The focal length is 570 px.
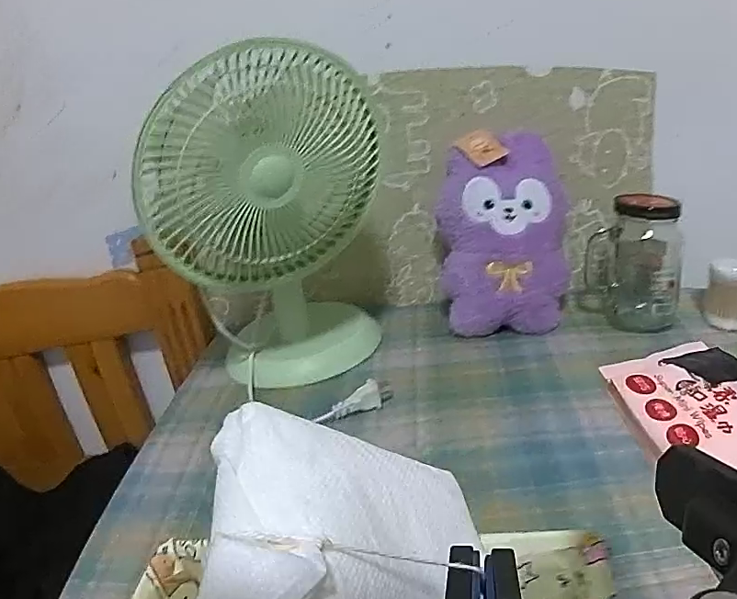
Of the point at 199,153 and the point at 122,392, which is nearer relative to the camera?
the point at 199,153

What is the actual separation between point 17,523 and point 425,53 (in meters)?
0.810

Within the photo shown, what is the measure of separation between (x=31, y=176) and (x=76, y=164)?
8.0cm

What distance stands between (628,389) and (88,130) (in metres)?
0.707

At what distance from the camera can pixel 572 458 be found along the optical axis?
38.3cm

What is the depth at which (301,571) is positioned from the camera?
85mm

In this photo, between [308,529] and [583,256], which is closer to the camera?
[308,529]

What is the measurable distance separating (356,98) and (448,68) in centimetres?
18.7

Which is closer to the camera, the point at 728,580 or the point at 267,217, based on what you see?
the point at 728,580

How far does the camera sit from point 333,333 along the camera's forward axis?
598mm

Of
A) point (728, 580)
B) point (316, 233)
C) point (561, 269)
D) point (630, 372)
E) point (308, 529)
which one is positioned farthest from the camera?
point (561, 269)

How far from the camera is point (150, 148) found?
1.356ft

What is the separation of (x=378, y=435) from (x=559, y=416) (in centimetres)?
15.0

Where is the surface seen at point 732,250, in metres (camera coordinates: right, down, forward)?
(0.462, -0.084, 0.624)

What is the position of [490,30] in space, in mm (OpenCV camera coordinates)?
(119, -305, 572)

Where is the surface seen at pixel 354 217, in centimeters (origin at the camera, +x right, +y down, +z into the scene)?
(-1.4, -7.4, 50.5)

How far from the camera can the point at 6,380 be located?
75.8 cm

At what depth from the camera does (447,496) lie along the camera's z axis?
142 mm

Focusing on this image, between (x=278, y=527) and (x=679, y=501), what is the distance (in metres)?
0.086

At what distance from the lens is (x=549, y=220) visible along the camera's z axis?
1.855 ft

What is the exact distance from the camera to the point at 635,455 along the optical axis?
0.373 meters

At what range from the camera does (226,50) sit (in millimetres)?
406

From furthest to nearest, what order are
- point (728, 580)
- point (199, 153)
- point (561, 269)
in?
point (561, 269) > point (199, 153) > point (728, 580)
